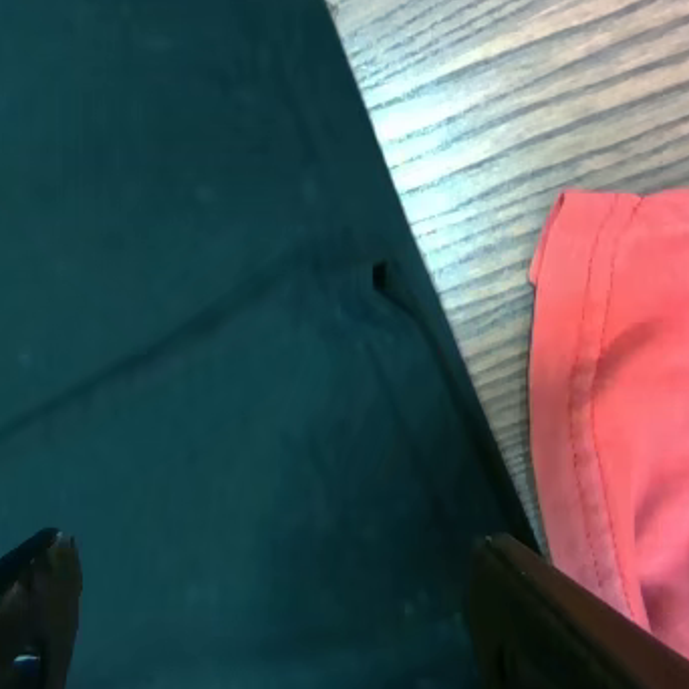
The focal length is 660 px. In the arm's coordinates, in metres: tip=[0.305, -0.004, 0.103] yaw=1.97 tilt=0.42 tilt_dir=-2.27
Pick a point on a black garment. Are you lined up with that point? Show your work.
Black garment: at (31, 293)
Going straight down, the gripper lands at: (344, 421)
Offset right in the image ≈ -0.110 m
Offset up in the image ≈ 0.040 m
Image right, in the arm's axes = (cos(yaw), sin(yaw)) = (cos(1.97), sin(1.97)) = (-0.389, 0.921)
Image up, in the arm's axes = (-sin(yaw), cos(yaw)) = (-0.921, -0.389)
Move = offset right · image right + offset up · image up = -0.110 · (-0.389, 0.921) + 0.040 · (-0.921, -0.389) = (0.006, -0.117) m
New position = tip + move = (0.305, -0.004) + (0.006, -0.117) = (0.311, -0.121) m
Length of the move = √(0.006² + (-0.117)²) = 0.117 m
Lined up (within 0.02 m)? 0.117 ≥ 0.02, so no
